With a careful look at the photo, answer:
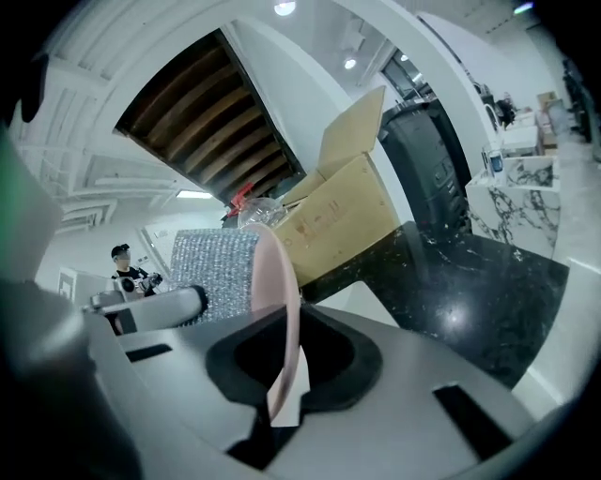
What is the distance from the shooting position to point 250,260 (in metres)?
0.119

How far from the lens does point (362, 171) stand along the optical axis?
1.252 ft

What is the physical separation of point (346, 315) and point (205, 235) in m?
0.138

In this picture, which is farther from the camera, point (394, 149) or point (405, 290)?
point (394, 149)

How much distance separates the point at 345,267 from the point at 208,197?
3.958m

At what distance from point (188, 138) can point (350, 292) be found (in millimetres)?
1980

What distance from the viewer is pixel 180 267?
0.108 m

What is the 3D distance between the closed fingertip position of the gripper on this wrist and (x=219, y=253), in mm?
78

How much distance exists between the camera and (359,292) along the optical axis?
34.8 centimetres

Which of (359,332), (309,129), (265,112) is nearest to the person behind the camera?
(359,332)

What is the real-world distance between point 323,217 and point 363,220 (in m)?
0.139

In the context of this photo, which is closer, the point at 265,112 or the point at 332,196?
the point at 332,196

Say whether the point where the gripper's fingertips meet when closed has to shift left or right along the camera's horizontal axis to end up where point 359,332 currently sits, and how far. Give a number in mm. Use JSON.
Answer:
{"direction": "right", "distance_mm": 38}

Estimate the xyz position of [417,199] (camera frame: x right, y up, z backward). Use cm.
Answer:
(73.5, 23.8, -73.9)

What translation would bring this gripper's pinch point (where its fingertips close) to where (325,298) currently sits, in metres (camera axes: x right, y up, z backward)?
(0.076, -0.131, -0.289)

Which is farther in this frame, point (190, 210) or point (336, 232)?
point (190, 210)

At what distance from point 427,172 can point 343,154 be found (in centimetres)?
62.2

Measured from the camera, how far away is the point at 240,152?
1608 mm

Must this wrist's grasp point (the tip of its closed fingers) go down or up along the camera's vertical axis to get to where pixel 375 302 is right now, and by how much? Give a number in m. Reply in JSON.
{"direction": "down", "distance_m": 0.099}

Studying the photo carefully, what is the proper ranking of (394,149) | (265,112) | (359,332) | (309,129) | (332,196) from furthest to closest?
(265,112)
(309,129)
(394,149)
(332,196)
(359,332)

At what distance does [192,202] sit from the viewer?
3.032m

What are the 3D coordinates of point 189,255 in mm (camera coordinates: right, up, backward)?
(-106, -18, -113)

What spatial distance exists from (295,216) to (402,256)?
1.078 ft

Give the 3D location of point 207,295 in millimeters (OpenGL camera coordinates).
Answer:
(-82, -52, -104)

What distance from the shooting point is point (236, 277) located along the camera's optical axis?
113 mm

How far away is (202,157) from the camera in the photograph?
1.375m

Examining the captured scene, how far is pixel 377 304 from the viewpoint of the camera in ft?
0.918
